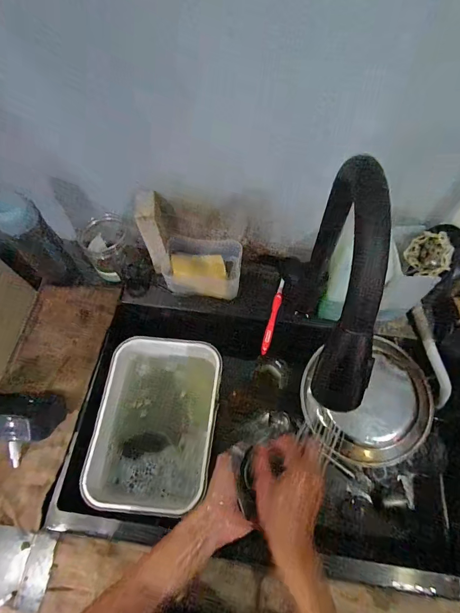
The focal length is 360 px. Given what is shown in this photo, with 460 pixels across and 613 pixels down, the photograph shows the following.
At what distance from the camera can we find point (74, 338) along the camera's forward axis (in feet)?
2.112

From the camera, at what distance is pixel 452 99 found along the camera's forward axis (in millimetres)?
433

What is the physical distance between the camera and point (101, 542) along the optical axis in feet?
1.655

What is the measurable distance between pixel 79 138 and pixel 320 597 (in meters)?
0.744

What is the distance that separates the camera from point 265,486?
0.456 m

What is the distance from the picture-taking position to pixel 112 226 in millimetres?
693

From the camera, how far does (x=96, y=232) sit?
686 mm

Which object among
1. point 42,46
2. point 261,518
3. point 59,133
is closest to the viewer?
point 261,518

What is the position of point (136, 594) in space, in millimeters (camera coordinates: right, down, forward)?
(-107, 328, 406)

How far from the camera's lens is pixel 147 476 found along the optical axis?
61.9 cm

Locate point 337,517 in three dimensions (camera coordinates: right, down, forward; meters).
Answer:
(0.209, 0.411, 0.692)

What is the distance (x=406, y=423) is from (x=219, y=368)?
32.2cm

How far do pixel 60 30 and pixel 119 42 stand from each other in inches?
4.12

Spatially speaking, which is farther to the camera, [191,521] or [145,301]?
[145,301]

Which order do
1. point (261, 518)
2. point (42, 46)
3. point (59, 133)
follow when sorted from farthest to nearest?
point (59, 133), point (42, 46), point (261, 518)

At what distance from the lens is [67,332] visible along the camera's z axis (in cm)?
64.6

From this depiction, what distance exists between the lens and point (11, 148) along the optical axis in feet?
1.713

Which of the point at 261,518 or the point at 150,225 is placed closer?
the point at 261,518

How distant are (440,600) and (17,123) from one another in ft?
2.912

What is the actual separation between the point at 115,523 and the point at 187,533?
0.164 m

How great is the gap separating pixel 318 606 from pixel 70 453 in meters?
0.404

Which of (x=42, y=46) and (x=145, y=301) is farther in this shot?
(x=145, y=301)

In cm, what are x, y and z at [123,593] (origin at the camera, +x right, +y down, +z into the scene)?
(-12.1, 32.6, 40.5)
